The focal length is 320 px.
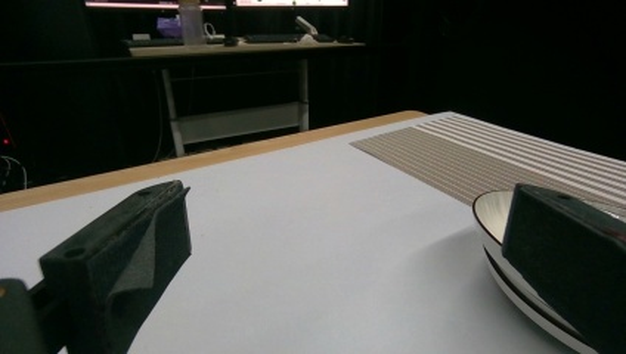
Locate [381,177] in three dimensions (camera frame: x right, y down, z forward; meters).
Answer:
(0.090, 0.000, 0.425)

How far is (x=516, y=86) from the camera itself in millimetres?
944

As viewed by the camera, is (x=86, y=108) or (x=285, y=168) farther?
(x=86, y=108)

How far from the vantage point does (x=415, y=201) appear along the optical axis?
37.5 centimetres

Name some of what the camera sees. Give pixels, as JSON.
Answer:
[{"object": "plates", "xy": [493, 221]}]

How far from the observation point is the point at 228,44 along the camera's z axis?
122.6 cm

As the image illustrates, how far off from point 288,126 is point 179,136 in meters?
0.621

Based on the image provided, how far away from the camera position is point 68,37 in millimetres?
1234

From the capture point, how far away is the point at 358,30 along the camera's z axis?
1.615 m

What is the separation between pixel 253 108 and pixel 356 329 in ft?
5.496

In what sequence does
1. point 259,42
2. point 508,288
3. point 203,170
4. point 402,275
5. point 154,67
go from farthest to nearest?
1. point 259,42
2. point 154,67
3. point 203,170
4. point 402,275
5. point 508,288

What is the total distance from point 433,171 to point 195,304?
1.116 feet

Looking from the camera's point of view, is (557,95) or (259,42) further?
(259,42)

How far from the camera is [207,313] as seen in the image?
0.234 m

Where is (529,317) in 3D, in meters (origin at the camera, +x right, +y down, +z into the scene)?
(0.159, 0.103, 0.234)

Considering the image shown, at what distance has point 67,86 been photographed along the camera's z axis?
1351mm

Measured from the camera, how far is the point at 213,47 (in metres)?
1.184

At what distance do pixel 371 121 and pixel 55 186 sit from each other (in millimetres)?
540
